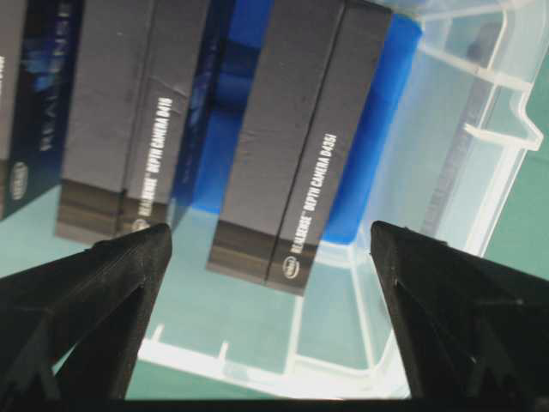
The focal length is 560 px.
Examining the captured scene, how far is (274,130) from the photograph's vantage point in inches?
10.39

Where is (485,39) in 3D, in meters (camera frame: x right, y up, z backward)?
(0.084, 0.069, -0.220)

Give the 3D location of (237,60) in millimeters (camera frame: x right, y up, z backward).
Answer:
(-21, 94, -345)

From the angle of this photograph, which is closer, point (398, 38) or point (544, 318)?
point (544, 318)

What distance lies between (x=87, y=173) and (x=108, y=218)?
2.5 centimetres

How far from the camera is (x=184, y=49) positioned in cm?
25.9

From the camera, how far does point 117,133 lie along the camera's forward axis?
0.27 m

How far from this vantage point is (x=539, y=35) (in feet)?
0.64

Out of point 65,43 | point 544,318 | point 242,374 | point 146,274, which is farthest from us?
point 65,43

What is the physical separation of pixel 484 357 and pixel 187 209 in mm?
283

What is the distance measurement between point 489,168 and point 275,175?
100mm

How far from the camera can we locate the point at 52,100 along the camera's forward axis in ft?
1.05

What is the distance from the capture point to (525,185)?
366 millimetres

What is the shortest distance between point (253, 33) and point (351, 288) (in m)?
0.17

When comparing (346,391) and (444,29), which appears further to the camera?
(444,29)

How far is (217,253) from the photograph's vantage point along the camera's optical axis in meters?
0.28

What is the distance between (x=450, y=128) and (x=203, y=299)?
14.6 cm

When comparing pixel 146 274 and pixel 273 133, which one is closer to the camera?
pixel 146 274

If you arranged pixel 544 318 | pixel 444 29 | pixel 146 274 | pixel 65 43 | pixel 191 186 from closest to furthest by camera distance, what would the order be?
1. pixel 544 318
2. pixel 146 274
3. pixel 444 29
4. pixel 65 43
5. pixel 191 186

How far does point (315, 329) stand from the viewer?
282mm

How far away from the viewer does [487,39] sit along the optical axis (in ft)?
0.71

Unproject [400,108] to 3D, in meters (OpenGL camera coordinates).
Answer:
(0.077, 0.062, -0.333)

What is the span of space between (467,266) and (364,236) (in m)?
0.25
